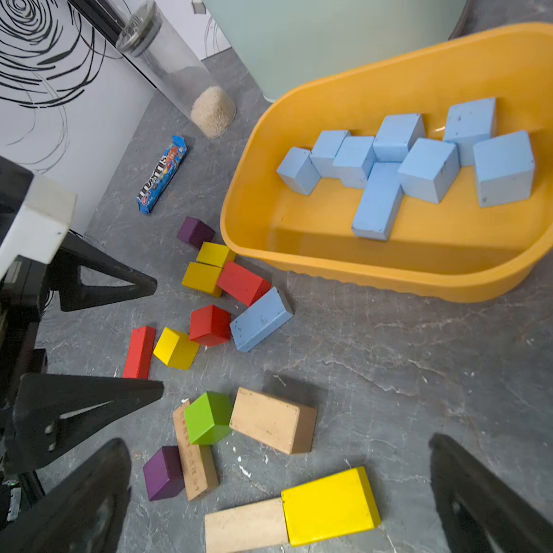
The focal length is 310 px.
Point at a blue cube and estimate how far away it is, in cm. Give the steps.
Pixel: (400, 131)
Opposite edges: (374, 140), (424, 136)
Size in pixels = √((424 - 374)² + (140 - 136)²) = 50 px
Real size ≈ 4.0 cm
Depth = focal length · real size / size in pixels = 310 · 4.0 / 50 = 24.8 cm
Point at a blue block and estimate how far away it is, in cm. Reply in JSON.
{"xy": [504, 154], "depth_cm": 19.8}
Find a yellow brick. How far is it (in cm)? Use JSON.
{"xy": [329, 508], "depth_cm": 19.8}
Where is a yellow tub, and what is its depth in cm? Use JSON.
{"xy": [461, 252], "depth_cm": 22.0}
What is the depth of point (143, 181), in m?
0.57
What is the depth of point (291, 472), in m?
0.23
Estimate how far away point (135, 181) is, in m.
0.59
